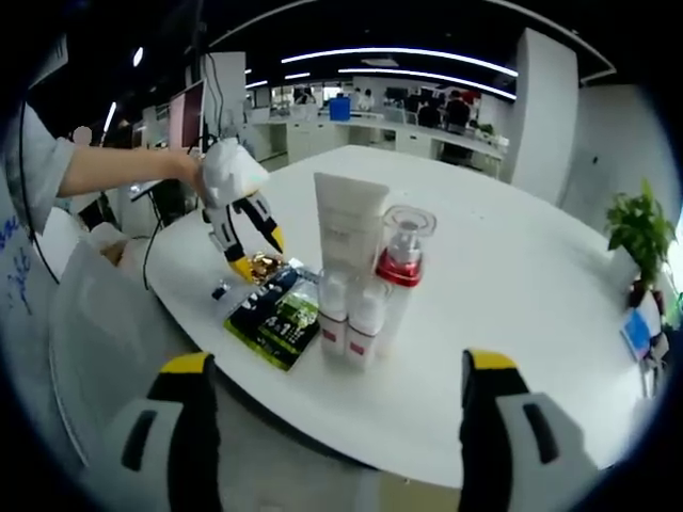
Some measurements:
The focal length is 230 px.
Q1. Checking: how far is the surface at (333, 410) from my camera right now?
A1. The camera is 18.4 centimeters from the surface at (333, 410).

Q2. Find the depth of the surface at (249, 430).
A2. Around 16.3 centimeters.

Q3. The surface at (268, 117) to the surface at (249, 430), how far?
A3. About 387.5 centimeters.

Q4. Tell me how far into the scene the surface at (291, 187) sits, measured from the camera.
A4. Estimated at 63.0 centimeters.

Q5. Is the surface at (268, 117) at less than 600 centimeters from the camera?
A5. Yep

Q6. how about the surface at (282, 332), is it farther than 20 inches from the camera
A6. Nope

